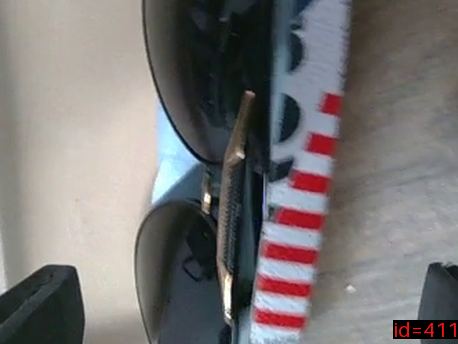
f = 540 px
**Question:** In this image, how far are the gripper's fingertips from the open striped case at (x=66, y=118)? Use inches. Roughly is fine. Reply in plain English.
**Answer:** Around 3 in to the open striped case at (x=66, y=118).

